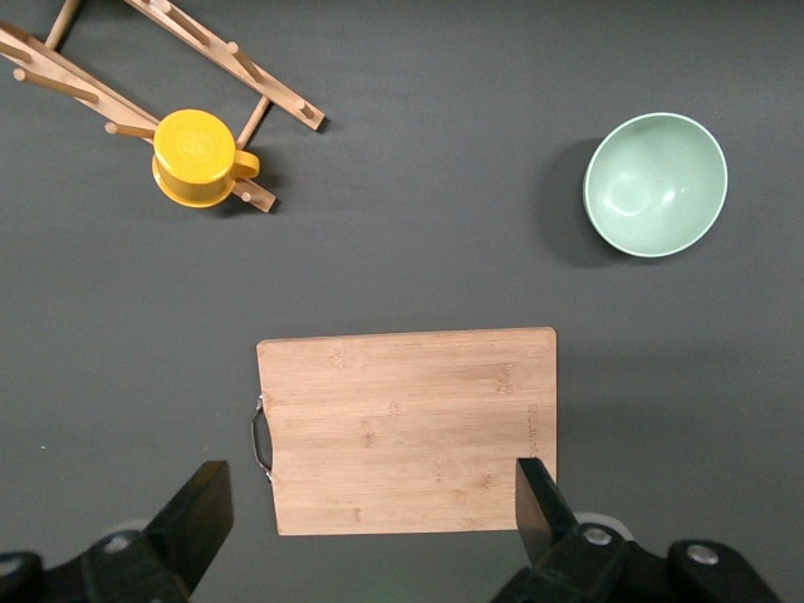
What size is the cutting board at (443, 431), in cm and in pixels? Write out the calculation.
True size ≈ 32.3 cm
Edge pixels: (271, 439), (555, 427)
Size in the image = √((555 − 271)² + (439 − 427)²) = 284 px
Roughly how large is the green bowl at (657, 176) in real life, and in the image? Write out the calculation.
True size ≈ 13.6 cm
Edge pixels: (655, 113), (655, 256)
Size in the image = 256 − 113 = 143 px
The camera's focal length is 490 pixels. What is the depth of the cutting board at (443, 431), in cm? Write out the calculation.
Distance = focal length × true size / size in the image = 490 × 32.3 / 284 = 55.7 cm
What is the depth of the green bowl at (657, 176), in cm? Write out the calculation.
Distance = focal length × true size / size in the image = 490 × 13.6 / 143 = 46.6 cm
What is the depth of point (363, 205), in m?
0.525
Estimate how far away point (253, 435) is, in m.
0.569
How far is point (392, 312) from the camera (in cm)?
54.4
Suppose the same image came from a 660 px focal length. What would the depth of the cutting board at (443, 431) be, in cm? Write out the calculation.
Distance = focal length × true size / size in the image = 660 × 32.3 / 284 = 75.1 cm
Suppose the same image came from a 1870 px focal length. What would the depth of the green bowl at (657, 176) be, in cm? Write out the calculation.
Distance = focal length × true size / size in the image = 1870 × 13.6 / 143 = 177.8 cm
